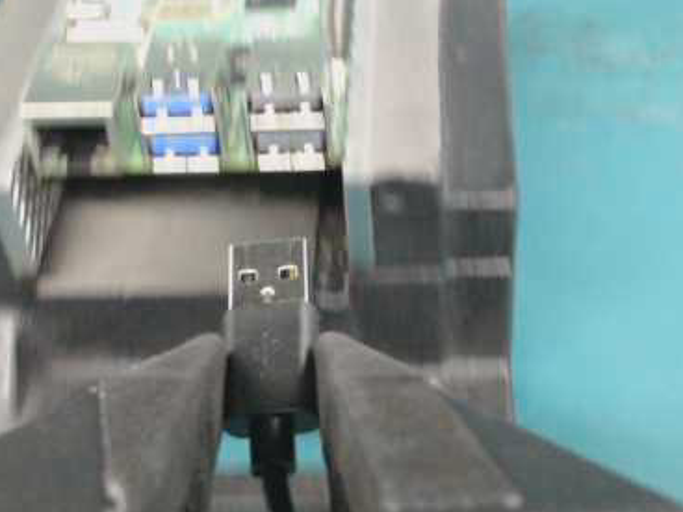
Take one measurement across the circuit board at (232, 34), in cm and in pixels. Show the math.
True size ≈ 5.6 cm
Edges: (57, 38), (348, 32)
Size in the image = √((348 - 57)² + (38 - 32)²) = 291 px
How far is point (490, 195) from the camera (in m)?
0.20
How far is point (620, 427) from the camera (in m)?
0.22
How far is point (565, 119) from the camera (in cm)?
29.1
